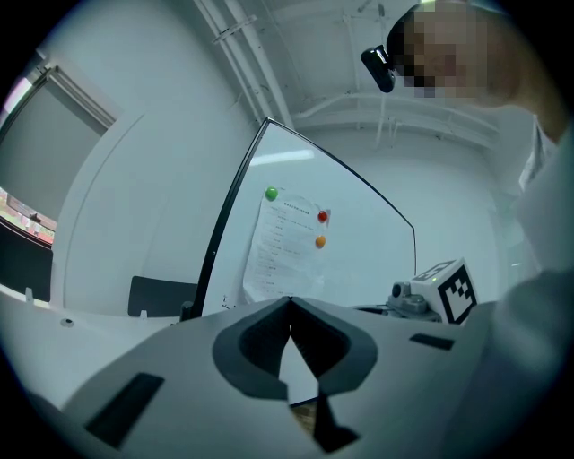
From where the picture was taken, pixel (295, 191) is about 14in away.
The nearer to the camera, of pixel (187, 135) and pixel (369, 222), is pixel (369, 222).
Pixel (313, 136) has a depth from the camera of 79in.
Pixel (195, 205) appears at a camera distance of 34in.
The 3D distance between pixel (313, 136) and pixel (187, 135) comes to 76in.
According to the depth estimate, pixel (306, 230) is 14in from the camera.
